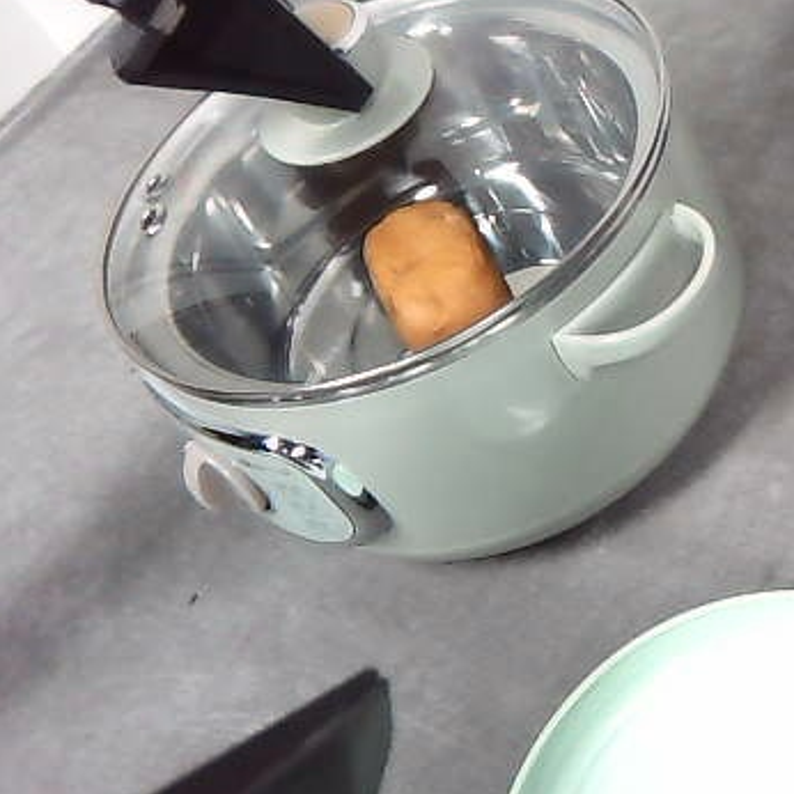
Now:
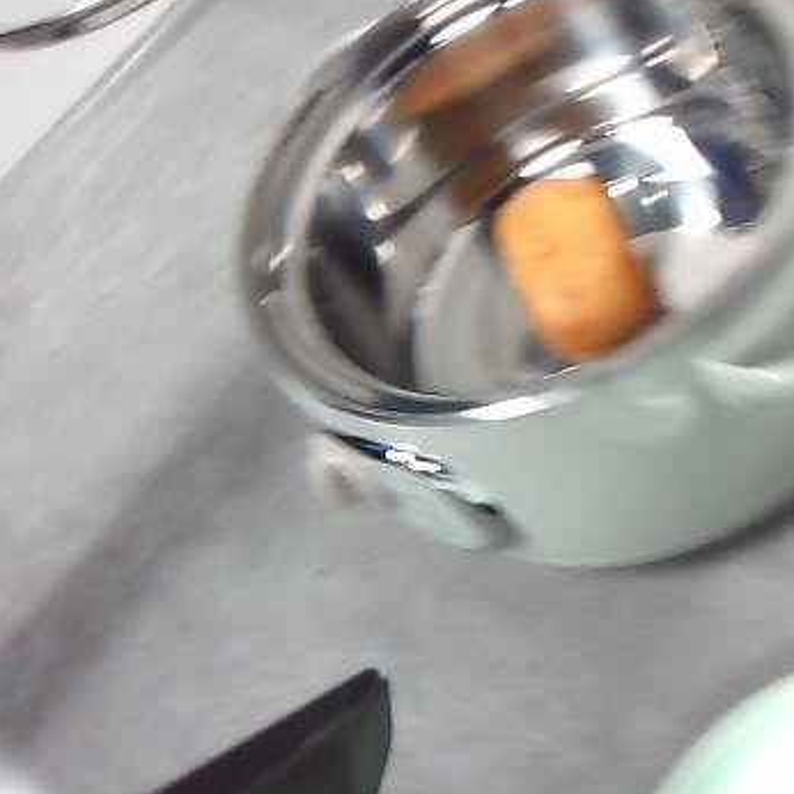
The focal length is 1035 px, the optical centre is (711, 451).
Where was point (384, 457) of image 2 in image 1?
[257, 447]
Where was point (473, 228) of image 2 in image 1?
[347, 256]
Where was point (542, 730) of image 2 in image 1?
[418, 716]
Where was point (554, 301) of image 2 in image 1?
[415, 308]
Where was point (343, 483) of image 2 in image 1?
[217, 483]
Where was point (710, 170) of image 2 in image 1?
[558, 207]
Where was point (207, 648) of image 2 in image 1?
[74, 681]
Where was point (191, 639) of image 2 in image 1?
[57, 674]
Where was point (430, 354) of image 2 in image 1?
[298, 371]
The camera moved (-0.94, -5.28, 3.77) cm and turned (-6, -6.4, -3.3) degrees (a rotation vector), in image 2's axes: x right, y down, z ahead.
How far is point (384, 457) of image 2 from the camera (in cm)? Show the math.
Same point in image 1: (257, 447)
Lens distortion: small
Corrected for the turn = (257, 447) rotated by (6, 6.4, 3.3) degrees = (390, 318)
Disparity in y = 318 - 457 = -139 px
Pixels from centre = 318 - 451 = -133 px
Depth = (focal length * move down - pixels from centre * move ahead) / disparity = (1035 * (-5.28) - (-133) * 3.77) / (-139) = (-5464.8 - (-501.41)) / (-139) = -4963.39 / (-139) = 35.7 cm
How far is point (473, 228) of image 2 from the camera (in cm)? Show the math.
Same point in image 1: (347, 256)
Lens distortion: small
Corrected for the turn = (347, 256) rotated by (6, 6.4, 3.3) degrees = (480, 132)
Disparity in y = 132 - 228 = -96 px
Pixels from centre = 132 - 451 = -319 px
Depth = (focal length * move down - pixels from centre * move ahead) / disparity = (1035 * (-5.28) - (-319) * 3.77) / (-96) = (-5464.8 - (-1202.63)) / (-96) = -4262.17 / (-96) = 44.4 cm
